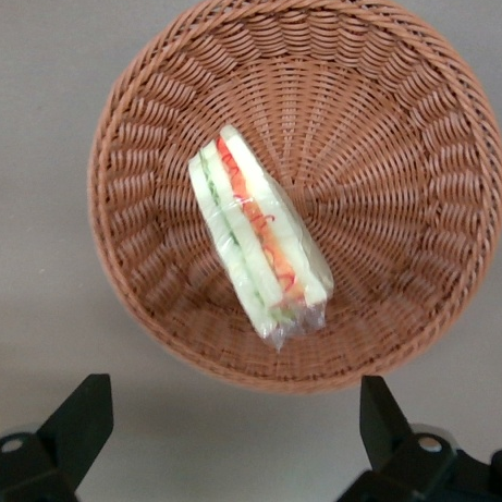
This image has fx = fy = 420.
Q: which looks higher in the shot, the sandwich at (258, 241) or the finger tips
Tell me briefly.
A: The sandwich at (258, 241) is higher in the shot.
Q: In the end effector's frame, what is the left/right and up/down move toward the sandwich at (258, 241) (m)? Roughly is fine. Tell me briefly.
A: You'd move 0.01 meters to the right and 0.04 meters up.
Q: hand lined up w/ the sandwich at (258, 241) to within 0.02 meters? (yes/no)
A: No
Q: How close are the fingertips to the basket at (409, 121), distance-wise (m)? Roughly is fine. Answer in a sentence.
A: Measured from the fingertips, the basket at (409, 121) is 0.24 meters away.
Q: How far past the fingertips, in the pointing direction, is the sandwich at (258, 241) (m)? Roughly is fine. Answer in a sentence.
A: To be level with the sandwich at (258, 241), the gripper must still advance 0.10 meters.
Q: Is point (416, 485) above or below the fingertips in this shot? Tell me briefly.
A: Point (416, 485) appears below the fingertips in the shot.
